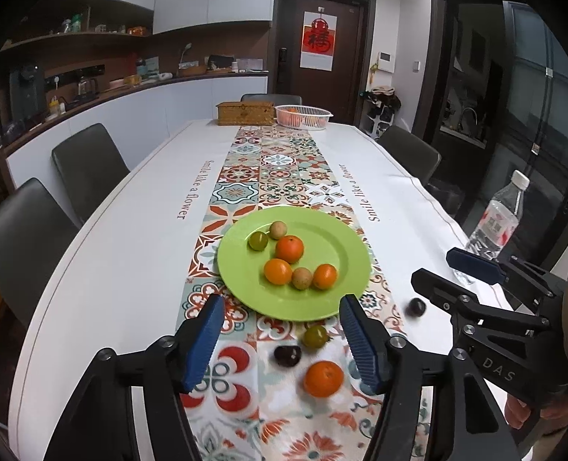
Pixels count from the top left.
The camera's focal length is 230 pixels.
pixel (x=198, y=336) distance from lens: 80 mm
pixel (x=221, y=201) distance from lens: 442 mm
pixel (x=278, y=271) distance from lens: 278 mm
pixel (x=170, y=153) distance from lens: 653 mm
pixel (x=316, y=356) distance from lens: 222 mm
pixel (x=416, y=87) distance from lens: 1431 mm
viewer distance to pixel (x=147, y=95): 1222 mm
